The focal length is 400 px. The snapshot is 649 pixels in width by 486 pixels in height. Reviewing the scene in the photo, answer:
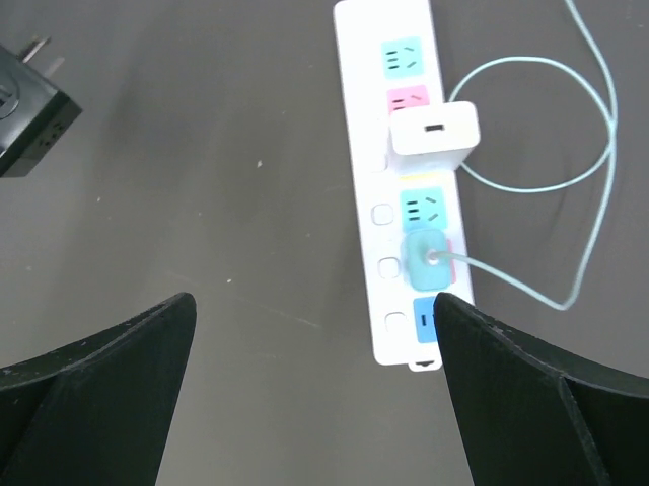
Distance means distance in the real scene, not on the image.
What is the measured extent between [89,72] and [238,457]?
386 mm

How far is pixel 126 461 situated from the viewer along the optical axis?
0.096m

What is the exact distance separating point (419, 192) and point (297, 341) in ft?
0.524

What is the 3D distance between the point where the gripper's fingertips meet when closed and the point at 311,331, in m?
0.198

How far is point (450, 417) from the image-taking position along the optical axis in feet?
1.054

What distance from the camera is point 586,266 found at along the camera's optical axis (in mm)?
321

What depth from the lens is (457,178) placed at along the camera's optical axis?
0.338m

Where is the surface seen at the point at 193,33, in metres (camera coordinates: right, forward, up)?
(-0.125, 0.376, 0.203)

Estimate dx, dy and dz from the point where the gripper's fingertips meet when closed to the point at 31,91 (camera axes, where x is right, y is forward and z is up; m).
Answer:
(-0.151, 0.058, 0.102)

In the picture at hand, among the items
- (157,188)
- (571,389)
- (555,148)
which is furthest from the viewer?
(157,188)

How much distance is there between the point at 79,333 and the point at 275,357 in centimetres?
18.4

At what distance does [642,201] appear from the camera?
0.321m

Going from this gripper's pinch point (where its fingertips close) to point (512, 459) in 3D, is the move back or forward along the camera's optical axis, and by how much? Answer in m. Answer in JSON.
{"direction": "back", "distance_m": 0.060}

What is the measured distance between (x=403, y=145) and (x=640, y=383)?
0.682ft

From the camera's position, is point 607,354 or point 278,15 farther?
point 278,15

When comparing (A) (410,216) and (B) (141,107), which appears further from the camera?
(B) (141,107)

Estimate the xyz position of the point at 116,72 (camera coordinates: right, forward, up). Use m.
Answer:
(-0.202, 0.381, 0.169)

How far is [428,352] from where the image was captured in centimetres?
30.0

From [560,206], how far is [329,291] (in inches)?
8.09

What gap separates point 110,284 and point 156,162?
0.394 ft

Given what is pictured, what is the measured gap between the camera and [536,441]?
0.079 meters

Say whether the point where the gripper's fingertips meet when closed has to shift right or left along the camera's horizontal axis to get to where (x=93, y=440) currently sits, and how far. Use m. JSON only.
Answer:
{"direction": "left", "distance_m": 0.044}

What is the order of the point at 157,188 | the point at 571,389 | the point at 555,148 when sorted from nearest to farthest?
the point at 571,389, the point at 555,148, the point at 157,188

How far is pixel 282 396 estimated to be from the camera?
13.27 inches

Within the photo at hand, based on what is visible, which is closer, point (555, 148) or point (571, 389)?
point (571, 389)

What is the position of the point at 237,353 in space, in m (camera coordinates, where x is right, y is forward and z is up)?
(-0.075, 0.344, -0.093)

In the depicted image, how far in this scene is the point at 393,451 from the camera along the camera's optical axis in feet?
1.062
